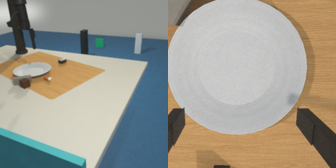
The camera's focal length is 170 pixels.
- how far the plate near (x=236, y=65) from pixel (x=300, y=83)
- Approx. 10.2 cm
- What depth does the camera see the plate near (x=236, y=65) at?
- Approx. 26.3 cm
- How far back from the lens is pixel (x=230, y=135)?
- Approx. 30.4 cm
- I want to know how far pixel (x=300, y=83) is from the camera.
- Approx. 26.3 cm
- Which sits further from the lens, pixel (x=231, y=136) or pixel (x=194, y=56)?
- Pixel (x=231, y=136)
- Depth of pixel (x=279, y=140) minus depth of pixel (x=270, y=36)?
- Approx. 6.6 cm
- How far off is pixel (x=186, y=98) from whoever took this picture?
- Approx. 26.0 cm
